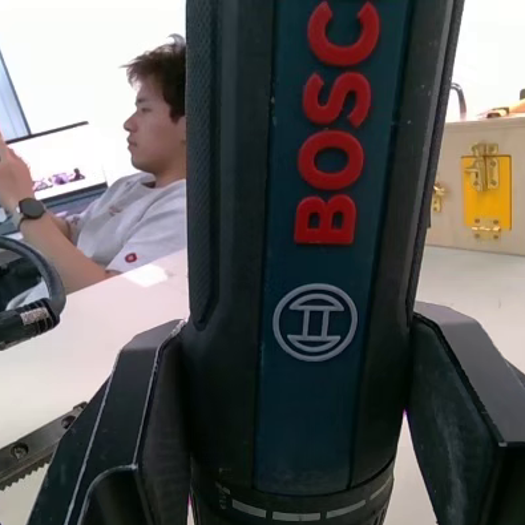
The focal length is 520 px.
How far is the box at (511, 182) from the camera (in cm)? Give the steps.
Actual size ~ 13.6 cm
Edges: (504, 253), (520, 102)
Apparent size = sqrt((520 - 504)**2 + (253 - 102)**2) = 152 px
Distance from the camera = focal length * actual size / apparent size = 520 * 13.6 / 152 = 46.5 cm
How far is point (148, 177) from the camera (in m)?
1.082
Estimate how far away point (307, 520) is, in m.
0.089
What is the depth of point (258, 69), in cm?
6.2
